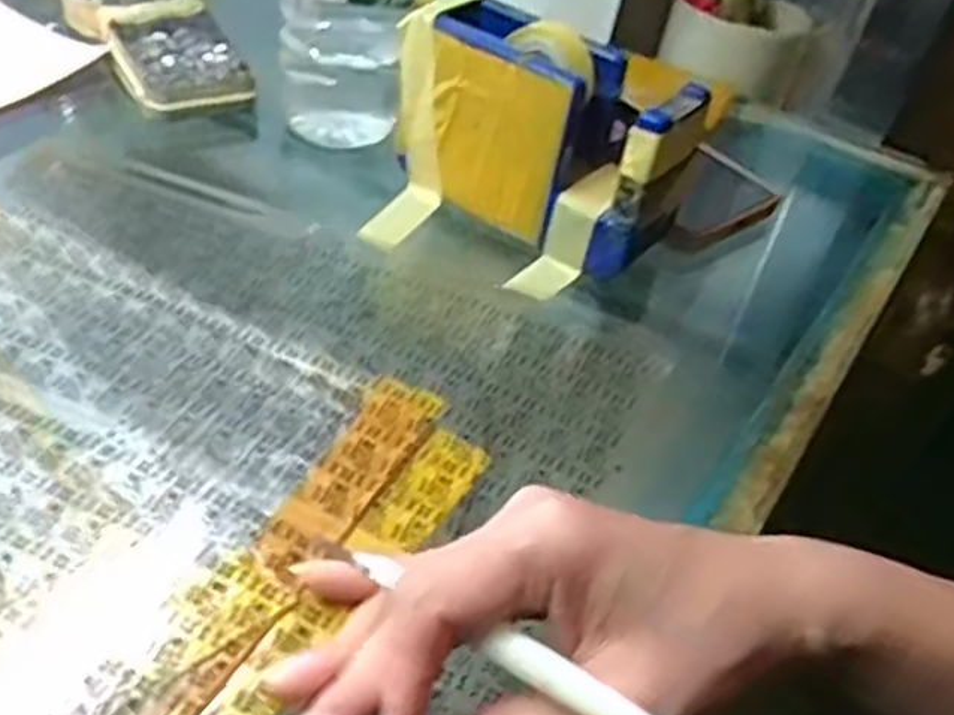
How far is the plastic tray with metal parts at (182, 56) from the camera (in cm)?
52.5
